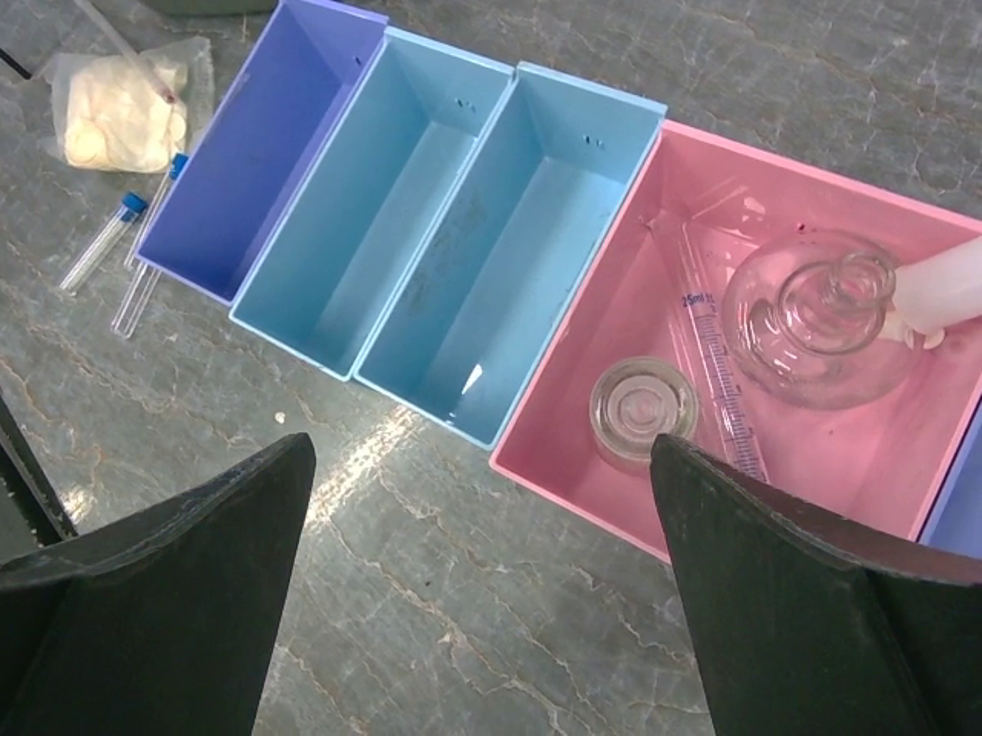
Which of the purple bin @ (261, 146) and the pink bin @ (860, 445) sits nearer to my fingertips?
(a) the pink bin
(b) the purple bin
a
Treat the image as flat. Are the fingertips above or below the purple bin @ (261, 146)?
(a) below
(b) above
a
